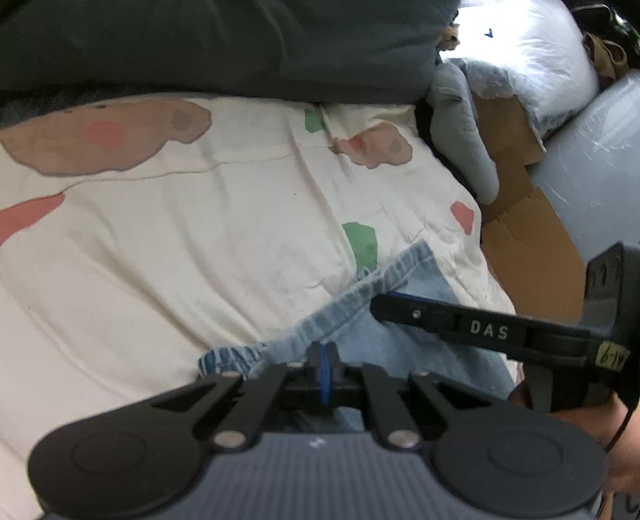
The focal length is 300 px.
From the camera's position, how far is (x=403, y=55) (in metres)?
0.34

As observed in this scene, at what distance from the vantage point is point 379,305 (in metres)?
0.18

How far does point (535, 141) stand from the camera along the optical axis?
1.645ft

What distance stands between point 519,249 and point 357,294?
645 mm

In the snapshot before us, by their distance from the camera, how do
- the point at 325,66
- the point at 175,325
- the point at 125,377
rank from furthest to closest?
the point at 325,66, the point at 175,325, the point at 125,377

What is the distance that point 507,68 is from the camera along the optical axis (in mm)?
425

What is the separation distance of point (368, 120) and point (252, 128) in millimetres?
198

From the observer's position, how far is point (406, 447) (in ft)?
0.18

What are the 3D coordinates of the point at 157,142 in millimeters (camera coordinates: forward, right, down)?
(199, -132, -114)

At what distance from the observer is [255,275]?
0.19 m

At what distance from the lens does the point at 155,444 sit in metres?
0.05

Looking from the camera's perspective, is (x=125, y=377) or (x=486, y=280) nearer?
(x=125, y=377)

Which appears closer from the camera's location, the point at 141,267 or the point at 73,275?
the point at 73,275

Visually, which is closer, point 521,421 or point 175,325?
point 521,421

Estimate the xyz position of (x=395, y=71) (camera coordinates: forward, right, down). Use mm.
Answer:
(353, 117, -314)

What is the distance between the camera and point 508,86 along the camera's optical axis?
1.474 feet

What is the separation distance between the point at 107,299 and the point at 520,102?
80.0 centimetres

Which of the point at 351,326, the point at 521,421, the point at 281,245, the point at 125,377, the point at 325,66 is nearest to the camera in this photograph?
the point at 521,421

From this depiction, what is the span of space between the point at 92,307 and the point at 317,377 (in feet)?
0.40

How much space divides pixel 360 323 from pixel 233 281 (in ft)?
0.27

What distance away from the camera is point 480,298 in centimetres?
41.9

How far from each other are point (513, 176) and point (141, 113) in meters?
0.74

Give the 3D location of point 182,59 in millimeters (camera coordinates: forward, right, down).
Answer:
(214, -137, -223)
